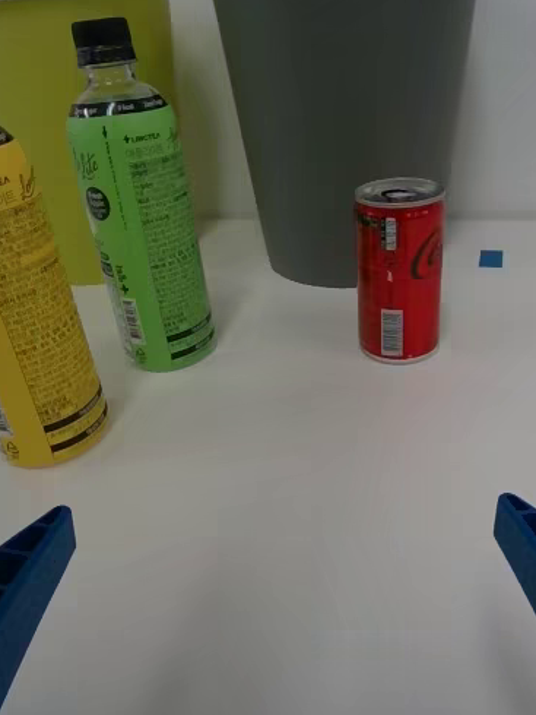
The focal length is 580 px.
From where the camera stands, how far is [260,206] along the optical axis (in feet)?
1.580

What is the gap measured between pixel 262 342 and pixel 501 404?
165 mm

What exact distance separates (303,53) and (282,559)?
0.311 meters

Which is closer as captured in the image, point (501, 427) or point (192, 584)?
point (192, 584)

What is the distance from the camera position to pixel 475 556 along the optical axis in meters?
0.235

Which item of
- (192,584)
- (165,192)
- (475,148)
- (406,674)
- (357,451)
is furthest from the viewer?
(475,148)

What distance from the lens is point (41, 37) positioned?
1.340ft

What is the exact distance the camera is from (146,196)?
0.324 metres

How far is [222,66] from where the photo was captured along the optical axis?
56.4cm

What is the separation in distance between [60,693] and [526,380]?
27.9 centimetres

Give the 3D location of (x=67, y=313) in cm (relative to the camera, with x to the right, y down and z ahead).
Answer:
(-10.0, -2.2, 29.0)

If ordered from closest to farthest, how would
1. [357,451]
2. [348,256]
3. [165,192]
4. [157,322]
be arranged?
[357,451] → [165,192] → [157,322] → [348,256]

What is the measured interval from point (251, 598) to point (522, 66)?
0.493m

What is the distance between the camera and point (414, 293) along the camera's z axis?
0.332 metres

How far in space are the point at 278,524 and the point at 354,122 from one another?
0.905ft

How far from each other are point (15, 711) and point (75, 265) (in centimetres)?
38.3

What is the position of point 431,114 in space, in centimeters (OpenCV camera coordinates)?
(11.6, -17.2, 39.9)

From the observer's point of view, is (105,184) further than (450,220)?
No

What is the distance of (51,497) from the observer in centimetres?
29.4

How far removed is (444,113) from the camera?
0.409m

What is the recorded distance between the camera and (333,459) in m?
0.294

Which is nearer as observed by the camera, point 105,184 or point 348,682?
point 348,682

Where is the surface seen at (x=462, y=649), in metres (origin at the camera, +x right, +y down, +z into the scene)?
(0.070, 0.105, 0.203)
